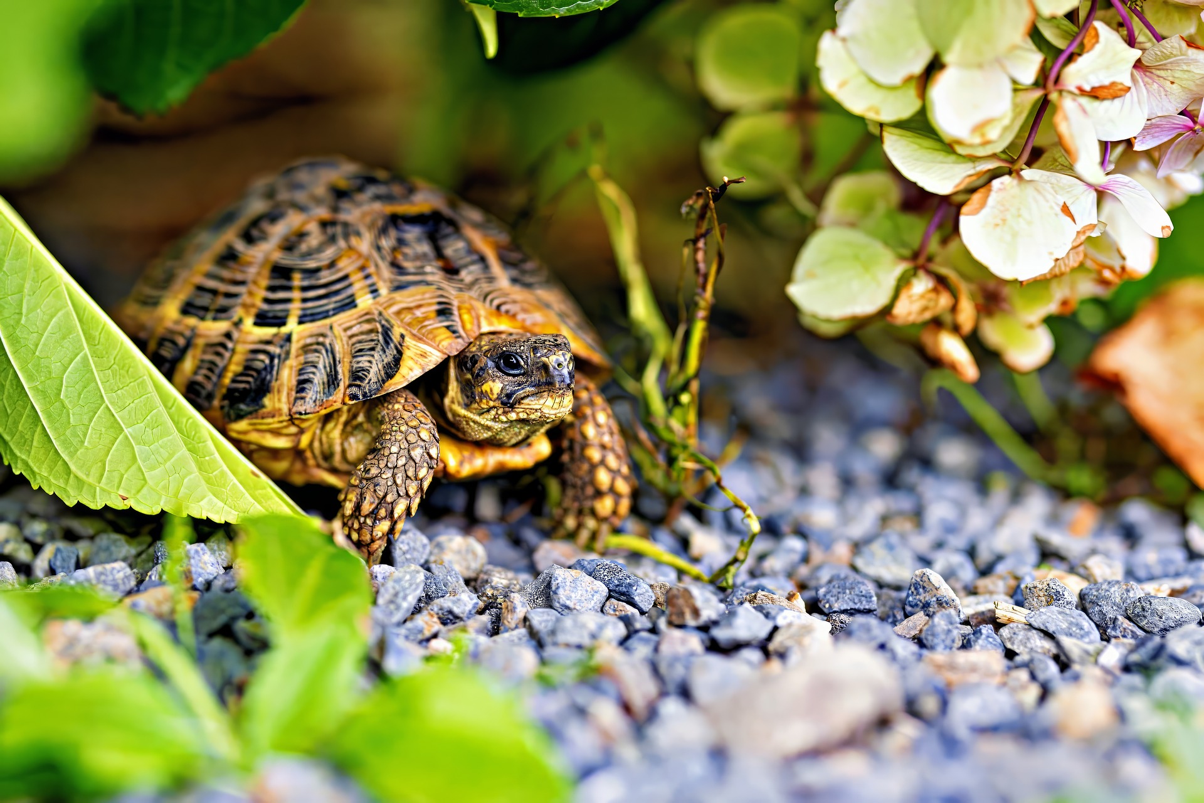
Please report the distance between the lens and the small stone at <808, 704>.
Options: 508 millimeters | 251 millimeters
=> 251 millimeters
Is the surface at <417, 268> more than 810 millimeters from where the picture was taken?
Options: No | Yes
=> No
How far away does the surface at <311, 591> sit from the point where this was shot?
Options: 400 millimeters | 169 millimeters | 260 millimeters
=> 260 millimeters
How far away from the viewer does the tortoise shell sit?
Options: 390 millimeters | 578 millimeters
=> 390 millimeters
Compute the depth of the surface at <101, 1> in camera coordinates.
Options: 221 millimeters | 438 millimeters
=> 438 millimeters
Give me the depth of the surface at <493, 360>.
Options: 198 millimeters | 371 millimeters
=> 371 millimeters
